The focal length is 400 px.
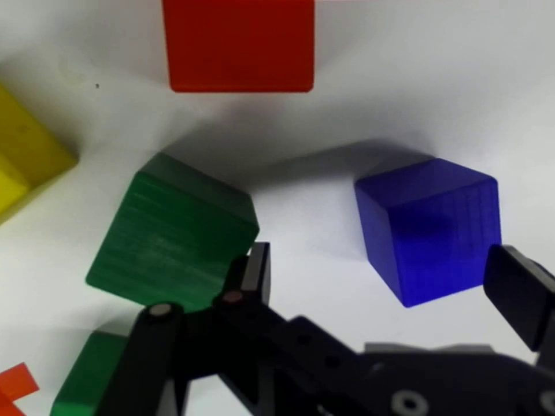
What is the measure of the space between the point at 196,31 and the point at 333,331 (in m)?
0.176

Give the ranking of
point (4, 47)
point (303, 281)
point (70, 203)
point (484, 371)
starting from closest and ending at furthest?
point (484, 371)
point (4, 47)
point (70, 203)
point (303, 281)

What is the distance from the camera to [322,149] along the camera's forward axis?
0.652 ft

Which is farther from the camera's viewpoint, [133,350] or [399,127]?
[399,127]

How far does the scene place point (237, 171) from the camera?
0.196m

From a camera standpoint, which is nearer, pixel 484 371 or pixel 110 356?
pixel 484 371

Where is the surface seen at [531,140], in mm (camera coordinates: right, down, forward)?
(140, -38, 211)

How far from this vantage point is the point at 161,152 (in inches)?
7.41

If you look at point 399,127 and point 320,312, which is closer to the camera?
point 399,127

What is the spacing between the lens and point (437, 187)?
16.6 centimetres

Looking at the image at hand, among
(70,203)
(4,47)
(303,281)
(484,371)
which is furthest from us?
(303,281)

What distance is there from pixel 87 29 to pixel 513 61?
20.3 centimetres

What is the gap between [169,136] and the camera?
0.188 m

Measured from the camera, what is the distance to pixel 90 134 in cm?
18.3

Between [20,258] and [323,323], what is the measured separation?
159mm

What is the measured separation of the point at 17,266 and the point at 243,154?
12.1cm

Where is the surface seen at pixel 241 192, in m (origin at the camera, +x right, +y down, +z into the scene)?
(-0.018, -0.008, 0.198)

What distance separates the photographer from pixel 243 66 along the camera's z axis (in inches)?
5.36

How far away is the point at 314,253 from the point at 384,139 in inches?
2.81

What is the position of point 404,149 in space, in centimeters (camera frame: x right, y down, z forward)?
(6.7, -3.1, 20.4)

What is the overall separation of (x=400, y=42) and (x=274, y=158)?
0.083 metres

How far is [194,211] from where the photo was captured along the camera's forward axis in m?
0.149

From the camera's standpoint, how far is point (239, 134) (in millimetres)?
191
